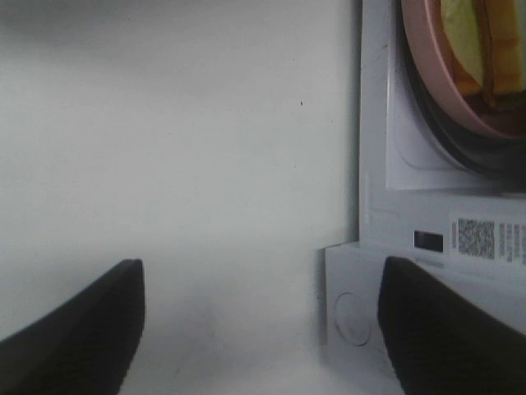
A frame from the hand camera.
<question>Is the gripper more to the left than the sandwich at (485, 30) is?</question>
<answer>yep</answer>
<question>In the gripper's own frame, what's the up/down move from the current aim to the sandwich at (485, 30)?</question>
<answer>6.7 centimeters up</answer>
<question>How far away is the microwave at (442, 210) from the hand's fingertips?</question>
<answer>14.8 centimeters</answer>
